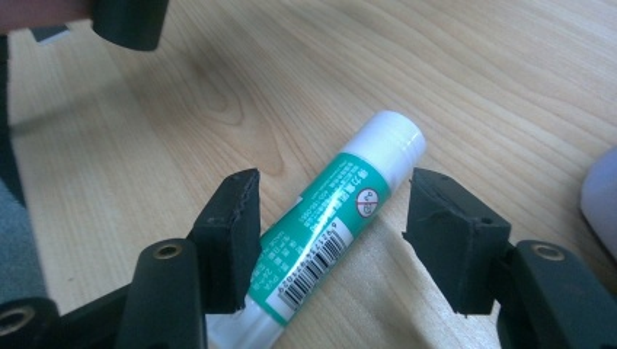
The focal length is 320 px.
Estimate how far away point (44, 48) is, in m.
0.201
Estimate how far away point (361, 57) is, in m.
0.173
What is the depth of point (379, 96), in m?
0.157
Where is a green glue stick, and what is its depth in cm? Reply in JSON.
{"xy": [307, 240], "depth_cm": 9.7}
